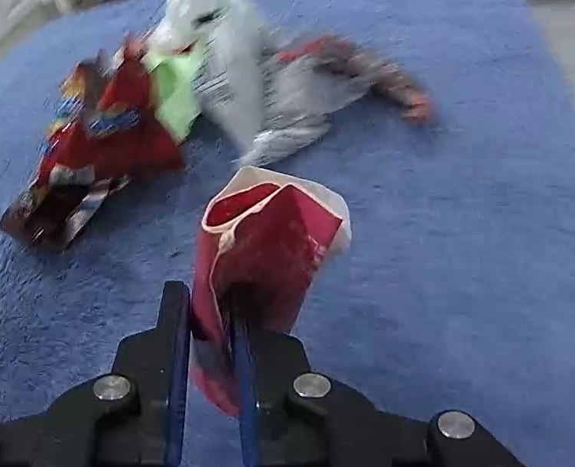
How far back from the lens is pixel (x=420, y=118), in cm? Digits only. 24.2
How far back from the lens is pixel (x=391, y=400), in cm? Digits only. 16.2
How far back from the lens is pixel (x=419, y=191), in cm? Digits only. 21.7
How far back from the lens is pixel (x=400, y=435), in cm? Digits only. 7.5
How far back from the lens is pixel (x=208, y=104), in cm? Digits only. 23.9
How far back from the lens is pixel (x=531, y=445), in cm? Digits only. 13.7
